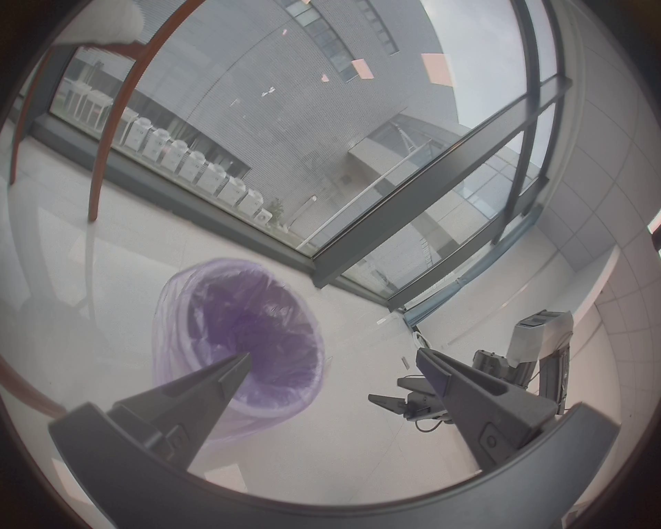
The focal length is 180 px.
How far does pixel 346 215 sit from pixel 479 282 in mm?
3060

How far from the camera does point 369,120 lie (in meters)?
0.551

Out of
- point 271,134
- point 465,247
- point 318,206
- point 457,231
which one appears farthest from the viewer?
point 465,247

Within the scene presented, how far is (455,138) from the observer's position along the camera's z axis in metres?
0.702

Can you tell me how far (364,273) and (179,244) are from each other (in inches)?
47.16

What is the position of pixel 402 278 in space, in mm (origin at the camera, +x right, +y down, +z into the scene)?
(751, 135, 1781)

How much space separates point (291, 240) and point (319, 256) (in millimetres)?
188

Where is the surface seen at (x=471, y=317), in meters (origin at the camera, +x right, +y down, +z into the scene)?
(2.385, 0.890, 2.460)

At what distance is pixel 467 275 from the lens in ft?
7.799

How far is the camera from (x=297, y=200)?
0.714 meters

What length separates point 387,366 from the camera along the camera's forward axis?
42.00 inches

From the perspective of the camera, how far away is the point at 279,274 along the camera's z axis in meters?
0.752

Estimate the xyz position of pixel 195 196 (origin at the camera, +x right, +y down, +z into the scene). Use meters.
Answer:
(-0.463, -0.236, 0.497)

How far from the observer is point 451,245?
1.685 meters

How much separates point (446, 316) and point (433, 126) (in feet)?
9.815

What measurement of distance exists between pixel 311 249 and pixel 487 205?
5.820 ft

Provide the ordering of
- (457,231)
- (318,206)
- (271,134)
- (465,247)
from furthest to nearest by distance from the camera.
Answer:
(465,247) > (457,231) > (318,206) > (271,134)

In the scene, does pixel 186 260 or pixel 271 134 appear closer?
pixel 186 260

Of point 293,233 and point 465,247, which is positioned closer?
point 293,233

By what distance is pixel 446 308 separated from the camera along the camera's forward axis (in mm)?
2726

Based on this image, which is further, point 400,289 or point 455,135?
point 400,289

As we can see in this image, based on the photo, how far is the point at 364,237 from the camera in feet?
2.816

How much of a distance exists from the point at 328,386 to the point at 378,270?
1.050 meters
